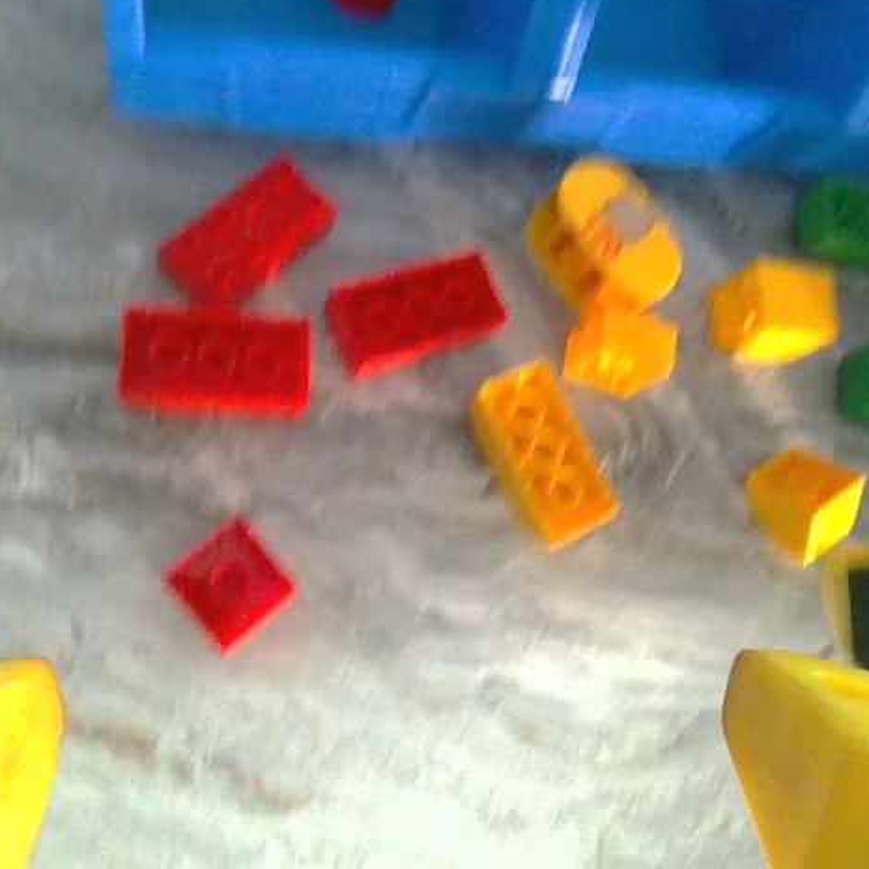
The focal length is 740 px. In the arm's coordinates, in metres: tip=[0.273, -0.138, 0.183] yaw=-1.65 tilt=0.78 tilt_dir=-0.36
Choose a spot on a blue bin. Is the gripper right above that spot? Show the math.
Blue bin: at (333, 85)
Where the gripper would land: (256, 661)
Gap right in the image ~ 0.012 m
Gap up in the image ~ 0.195 m
Image right, in the arm's axes = (cos(yaw), sin(yaw)) = (cos(-1.65), sin(-1.65)) = (-0.079, -0.997)
Image up, in the arm's axes = (-sin(yaw), cos(yaw)) = (0.997, -0.079)
Move = gap right * image right + gap up * image up = 0.012 * (-0.079, -0.997) + 0.195 * (0.997, -0.079) = (0.193, -0.027) m
Target = tip + move = (0.273, -0.138) + (0.193, -0.027) = (0.466, -0.165) m
Distance to move = sqrt(0.193**2 + (-0.027)**2) = 0.195 m
Lined up (within 0.02 m)? 0.195 >= 0.02, so no
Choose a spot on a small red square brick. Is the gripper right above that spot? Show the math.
Small red square brick: at (230, 582)
Where the gripper would land: (256, 661)
Gap right in the image ~ -0.011 m
Gap up in the image ~ 0.025 m
Image right, in the arm's axes = (cos(yaw), sin(yaw)) = (cos(-1.65), sin(-1.65)) = (-0.079, -0.997)
Image up, in the arm's axes = (-sin(yaw), cos(yaw)) = (0.997, -0.079)
Move = gap right * image right + gap up * image up = -0.011 * (-0.079, -0.997) + 0.025 * (0.997, -0.079) = (0.026, 0.009) m
Target = tip + move = (0.273, -0.138) + (0.026, 0.009) = (0.299, -0.129) m
Distance to move = sqrt(0.026**2 + 0.009**2) = 0.028 m
Lined up (within 0.02 m)? 0.028 >= 0.02, so no
